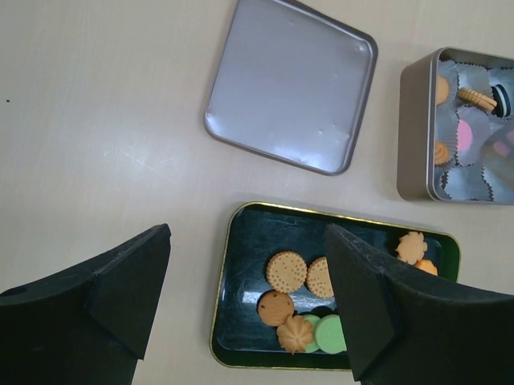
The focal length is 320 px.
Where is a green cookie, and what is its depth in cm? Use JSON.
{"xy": [329, 337], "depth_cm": 36.3}
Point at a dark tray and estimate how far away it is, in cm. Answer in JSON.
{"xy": [263, 228], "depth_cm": 36.5}
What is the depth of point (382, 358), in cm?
8.2
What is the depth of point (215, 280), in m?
0.353
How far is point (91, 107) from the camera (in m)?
0.321
